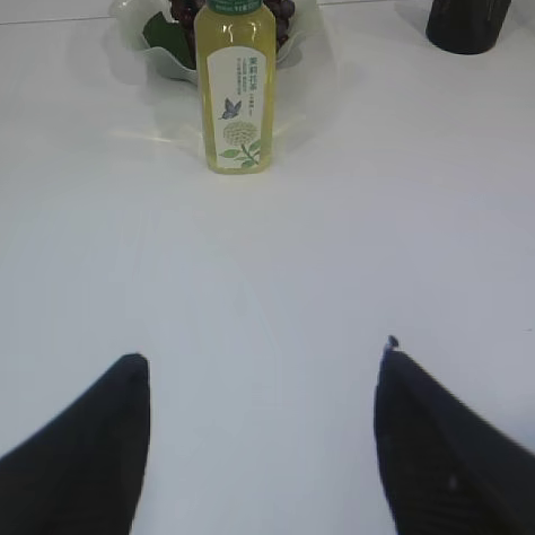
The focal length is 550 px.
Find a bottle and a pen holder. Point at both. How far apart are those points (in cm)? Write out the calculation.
Bottle: pixel (237, 90), depth ~ 43.1 cm
Pen holder: pixel (470, 23), depth ~ 60.1 cm
Difference in the image plane ~ 27.2 cm
Depth difference = 60.1 - 43.1 = 17.0 cm
Distance = sqrt(difference in the image plane**2 + depth difference**2) = sqrt(27.2**2 + 17.0**2) = 32.1 cm
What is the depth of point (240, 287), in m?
0.422
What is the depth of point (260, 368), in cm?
38.0
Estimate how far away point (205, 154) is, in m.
0.498
